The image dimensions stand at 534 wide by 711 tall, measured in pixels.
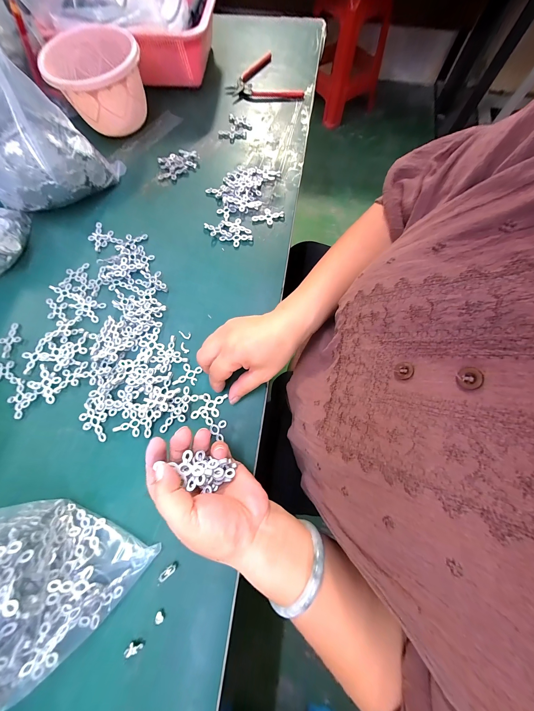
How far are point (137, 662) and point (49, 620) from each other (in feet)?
0.280

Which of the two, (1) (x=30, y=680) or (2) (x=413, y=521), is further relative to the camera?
(1) (x=30, y=680)

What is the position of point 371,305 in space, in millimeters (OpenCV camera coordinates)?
(85, -41, 194)

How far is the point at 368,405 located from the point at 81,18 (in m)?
0.729

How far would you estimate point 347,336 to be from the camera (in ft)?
0.693

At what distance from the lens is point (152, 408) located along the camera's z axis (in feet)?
0.907

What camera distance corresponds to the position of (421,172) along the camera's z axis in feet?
0.835

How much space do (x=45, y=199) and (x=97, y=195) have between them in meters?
0.070

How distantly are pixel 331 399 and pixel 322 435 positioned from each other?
32mm

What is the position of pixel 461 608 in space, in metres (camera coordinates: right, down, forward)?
(0.092, 0.119, 0.112)

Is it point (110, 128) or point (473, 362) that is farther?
point (110, 128)

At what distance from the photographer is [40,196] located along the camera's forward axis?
1.114 ft

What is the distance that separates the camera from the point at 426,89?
1.630m

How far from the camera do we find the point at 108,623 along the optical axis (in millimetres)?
221

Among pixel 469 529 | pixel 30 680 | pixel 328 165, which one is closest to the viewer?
pixel 469 529

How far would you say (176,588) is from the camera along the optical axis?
22.9cm

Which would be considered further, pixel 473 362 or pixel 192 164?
pixel 192 164

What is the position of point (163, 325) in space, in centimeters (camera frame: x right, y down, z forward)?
(-13.7, -4.0, 31.5)

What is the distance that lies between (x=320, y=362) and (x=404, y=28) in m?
2.127

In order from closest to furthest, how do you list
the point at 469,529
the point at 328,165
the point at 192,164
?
1. the point at 469,529
2. the point at 192,164
3. the point at 328,165

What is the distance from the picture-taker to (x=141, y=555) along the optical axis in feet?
0.778

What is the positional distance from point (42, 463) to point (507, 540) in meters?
0.393

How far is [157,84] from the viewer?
45.2cm
